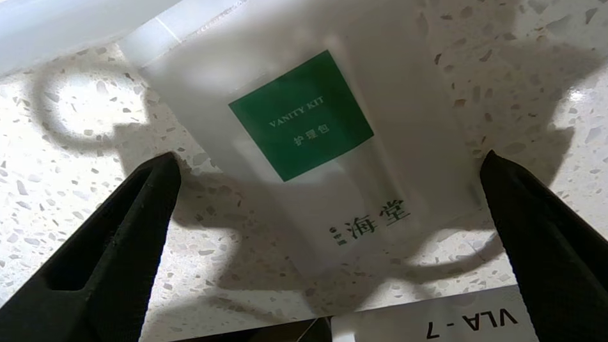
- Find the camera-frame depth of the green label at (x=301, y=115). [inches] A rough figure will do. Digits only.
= 5
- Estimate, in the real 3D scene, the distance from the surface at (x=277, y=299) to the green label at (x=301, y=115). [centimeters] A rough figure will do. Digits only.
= 9
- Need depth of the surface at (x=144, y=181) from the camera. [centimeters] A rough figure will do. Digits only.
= 12
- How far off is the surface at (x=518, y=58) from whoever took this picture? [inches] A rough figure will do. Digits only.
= 4
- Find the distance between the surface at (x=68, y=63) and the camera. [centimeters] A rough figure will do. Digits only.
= 11
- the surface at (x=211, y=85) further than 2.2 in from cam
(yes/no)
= yes
